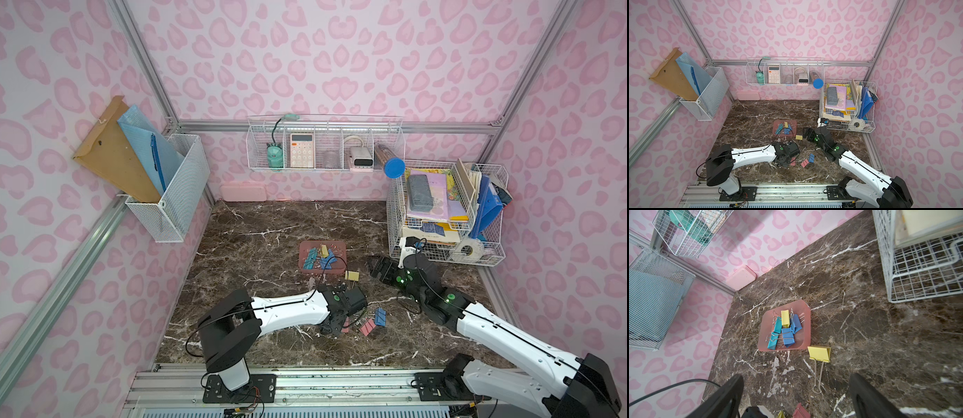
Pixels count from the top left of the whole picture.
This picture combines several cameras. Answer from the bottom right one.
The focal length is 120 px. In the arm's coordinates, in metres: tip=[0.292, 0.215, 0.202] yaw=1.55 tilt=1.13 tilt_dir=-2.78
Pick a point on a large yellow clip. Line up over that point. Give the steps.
Large yellow clip: pixel (819, 354)
Going straight down, the gripper lands at: (855, 385)
Offset right in the picture ≈ -0.059 m
Offset up in the picture ≈ 0.060 m
Picture right, in the arm's axes = (cos(yaw), sin(yaw)) = (cos(1.55), sin(1.55)) = (0.021, 1.000)
Picture up, in the arm's axes = (-sin(yaw), cos(yaw)) = (-1.000, 0.021)
Move = offset right × picture right + offset up × picture up = -0.059 × (0.021, 1.000) + 0.060 × (-1.000, 0.021) = (-0.061, -0.058) m
Goal = tip + move = (0.292, 0.215) + (-0.061, -0.058) = (0.231, 0.157) m
Length of the move = √((-0.061)² + (-0.058)²) = 0.084 m
Lined up to begin with (within 0.02 m)? 0.084 ≥ 0.02, so no
